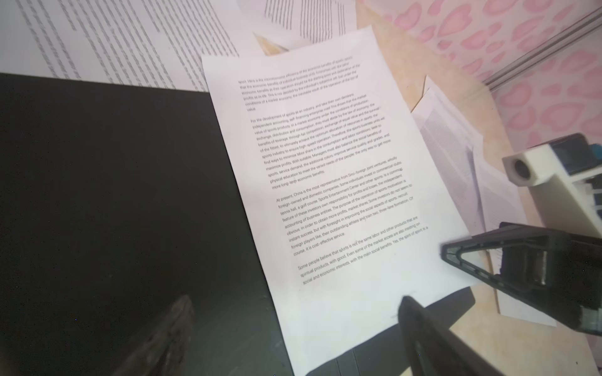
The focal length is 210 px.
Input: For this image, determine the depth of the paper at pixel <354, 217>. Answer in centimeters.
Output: 22.8 cm
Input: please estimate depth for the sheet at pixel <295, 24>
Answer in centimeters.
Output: 31.2 cm
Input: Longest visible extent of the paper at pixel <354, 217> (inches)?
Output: 13.0 in
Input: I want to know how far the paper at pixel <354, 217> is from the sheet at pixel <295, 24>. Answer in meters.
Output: 0.277 m
